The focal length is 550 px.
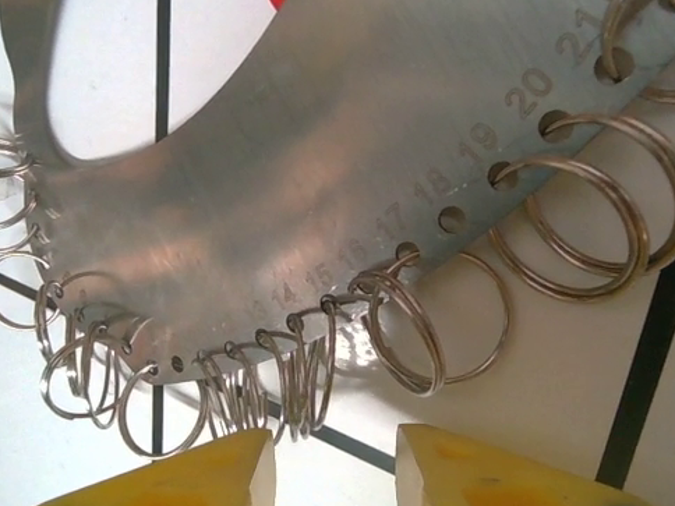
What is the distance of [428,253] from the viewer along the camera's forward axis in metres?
0.088

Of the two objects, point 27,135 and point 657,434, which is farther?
point 27,135

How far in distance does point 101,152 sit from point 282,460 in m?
0.084

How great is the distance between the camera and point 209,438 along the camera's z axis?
13.1 cm

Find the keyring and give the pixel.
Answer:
(407, 253)

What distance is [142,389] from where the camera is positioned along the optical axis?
142mm

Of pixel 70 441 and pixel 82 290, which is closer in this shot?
pixel 82 290

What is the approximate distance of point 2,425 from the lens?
0.188 m

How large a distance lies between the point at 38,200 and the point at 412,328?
0.353ft

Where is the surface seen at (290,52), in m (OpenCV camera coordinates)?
(-0.008, -0.034, 0.093)

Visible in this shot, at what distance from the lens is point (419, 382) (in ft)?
0.311

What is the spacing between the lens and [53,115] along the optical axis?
0.136 meters

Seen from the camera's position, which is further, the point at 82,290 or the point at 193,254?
the point at 82,290

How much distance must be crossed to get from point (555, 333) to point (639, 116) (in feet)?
0.110

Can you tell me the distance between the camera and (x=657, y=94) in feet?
0.232

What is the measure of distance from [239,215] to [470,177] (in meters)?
0.047

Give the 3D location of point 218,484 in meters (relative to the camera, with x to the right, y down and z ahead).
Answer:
(-0.015, 0.030, 0.070)

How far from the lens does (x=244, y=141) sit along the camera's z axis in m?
0.103
